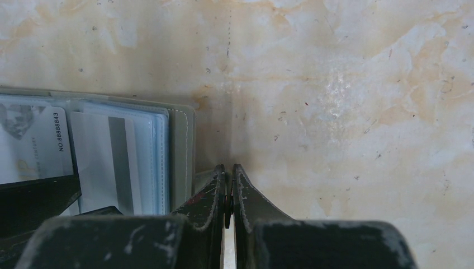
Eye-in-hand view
How far forward is the white credit card at (35, 148), measured from the fingertips along where the gripper points? Tell me briefly. Around 0.010 metres forward.
Would the gripper have to move left or right to meet the white credit card at (35, 148)? Tell me briefly. From what I can see, left.
